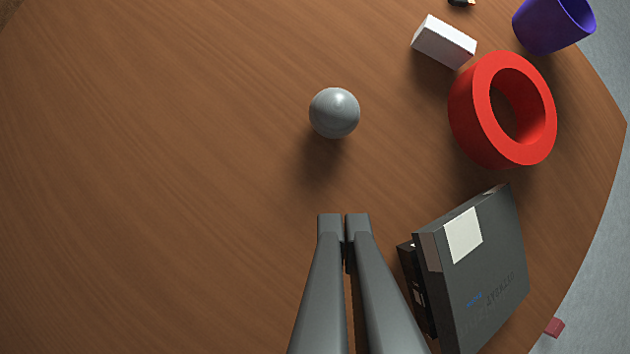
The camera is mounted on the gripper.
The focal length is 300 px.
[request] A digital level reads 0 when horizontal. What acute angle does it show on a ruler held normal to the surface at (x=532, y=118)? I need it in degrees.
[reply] 0
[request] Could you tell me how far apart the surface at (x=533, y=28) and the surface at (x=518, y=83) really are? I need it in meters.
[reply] 0.089
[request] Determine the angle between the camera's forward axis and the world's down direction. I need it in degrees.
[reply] 6
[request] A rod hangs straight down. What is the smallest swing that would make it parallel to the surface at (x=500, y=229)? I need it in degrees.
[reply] 69
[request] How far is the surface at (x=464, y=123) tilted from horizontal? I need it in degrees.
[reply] 90
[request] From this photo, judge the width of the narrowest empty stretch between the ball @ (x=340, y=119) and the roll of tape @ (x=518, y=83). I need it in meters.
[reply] 0.096
